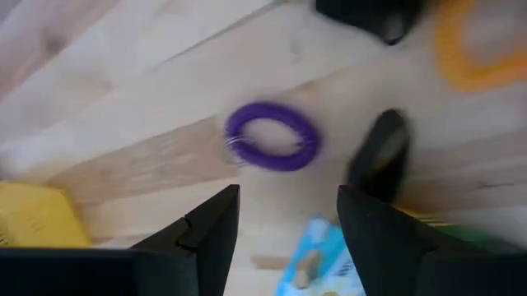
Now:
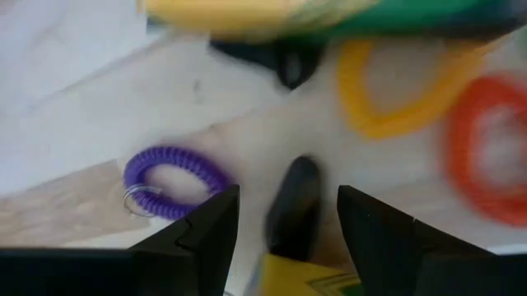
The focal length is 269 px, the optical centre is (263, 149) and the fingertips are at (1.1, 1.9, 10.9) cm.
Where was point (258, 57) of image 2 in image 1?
[360, 17]
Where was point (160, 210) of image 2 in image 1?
[255, 159]
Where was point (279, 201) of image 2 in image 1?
[365, 149]
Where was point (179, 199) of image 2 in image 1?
[272, 150]
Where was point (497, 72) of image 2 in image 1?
out of view
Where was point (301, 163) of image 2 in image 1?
[387, 116]
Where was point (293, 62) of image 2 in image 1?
[394, 21]
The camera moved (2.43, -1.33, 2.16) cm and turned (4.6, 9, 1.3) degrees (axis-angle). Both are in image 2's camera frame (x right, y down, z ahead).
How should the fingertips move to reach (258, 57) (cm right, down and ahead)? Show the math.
Same point in image 1: (360, 17)
Lens distortion: small
Corrected for the turn = (360, 17) rotated by (-4.6, -9, -1.3) degrees = (309, 46)
Disparity in x = 309 - 258 = 51 px
Pixels from centre = 309 - 263 = 46 px
Depth = (focal length * move right - pixels from centre * move ahead) / disparity = (269 * 2.43 - 46 * 2.16) / 51 = (653.67 - 99.36) / 51 = 554.31 / 51 = 10.9 cm
Right of the camera = (x - centre x) * depth / focal length = (258 - 263) * 10.9 / 269 = -0.2 cm
Down from the camera = (y - centre y) * depth / focal length = (57 - 149) * 10.9 / 269 = -3.7 cm
Offset = (right, down, depth) - fingertips = (-0.2, -3.7, 10.9) - (1.1, 1.9, 10.9) = (-1.3, -5.6, 0.0) cm
Between the fingers? no
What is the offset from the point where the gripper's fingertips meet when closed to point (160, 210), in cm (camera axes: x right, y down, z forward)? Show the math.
Same point in image 1: (255, 159)
Lens distortion: small
Corrected for the turn = (255, 159) rotated by (-4.6, -9, -1.3) degrees = (212, 182)
Disparity in x = 212 - 160 = 52 px
Pixels from centre = 212 - 263 = -51 px
Depth = (focal length * move right - pixels from centre * move ahead) / disparity = (269 * 2.43 - (-51) * 2.16) / 52 = (653.67 - (-110.16)) / 52 = 763.83 / 52 = 14.7 cm
Right of the camera = (x - centre x) * depth / focal length = (160 - 263) * 14.7 / 269 = -5.6 cm
Down from the camera = (y - centre y) * depth / focal length = (210 - 149) * 14.7 / 269 = 3.3 cm
Offset = (right, down, depth) - fingertips = (-5.6, 3.3, 14.7) - (1.1, 1.9, 10.9) = (-6.7, 1.4, 3.8) cm
Between the fingers? no
